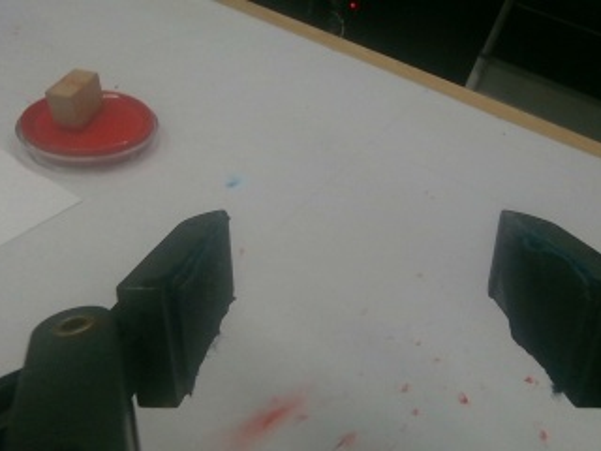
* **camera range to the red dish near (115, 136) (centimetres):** 25.4
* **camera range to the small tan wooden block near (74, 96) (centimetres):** 24.0
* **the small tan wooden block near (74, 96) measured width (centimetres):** 3.2
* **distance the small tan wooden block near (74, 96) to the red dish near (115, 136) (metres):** 0.030
